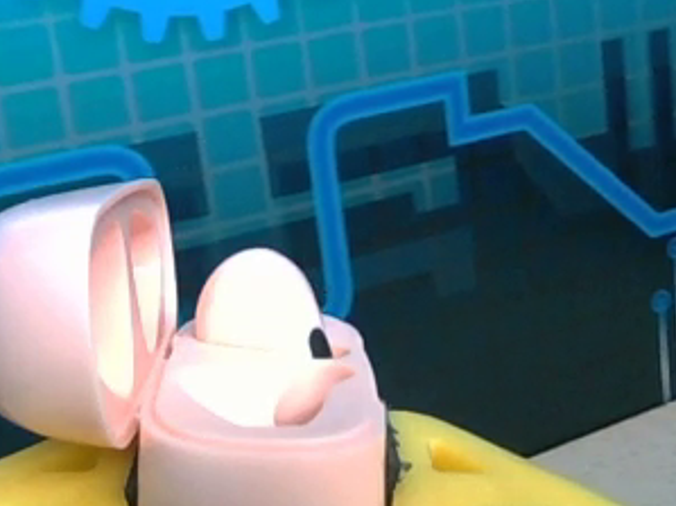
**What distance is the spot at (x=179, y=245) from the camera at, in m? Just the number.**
0.531

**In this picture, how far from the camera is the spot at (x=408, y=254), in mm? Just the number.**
604

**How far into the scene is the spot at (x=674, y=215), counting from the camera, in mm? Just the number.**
701

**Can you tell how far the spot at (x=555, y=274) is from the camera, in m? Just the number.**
0.663

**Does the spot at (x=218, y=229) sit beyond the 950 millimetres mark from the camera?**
no

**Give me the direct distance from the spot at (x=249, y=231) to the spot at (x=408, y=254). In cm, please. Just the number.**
11.6

